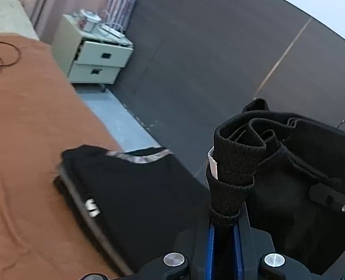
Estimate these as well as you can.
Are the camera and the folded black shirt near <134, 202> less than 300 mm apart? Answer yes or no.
no
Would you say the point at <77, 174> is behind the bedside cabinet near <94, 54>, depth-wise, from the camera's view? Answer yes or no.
no
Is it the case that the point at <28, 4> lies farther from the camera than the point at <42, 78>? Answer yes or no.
yes
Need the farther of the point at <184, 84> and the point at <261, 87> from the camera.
the point at <184, 84>
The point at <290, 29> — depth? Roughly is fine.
1135 mm
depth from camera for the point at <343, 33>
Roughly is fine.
990 mm
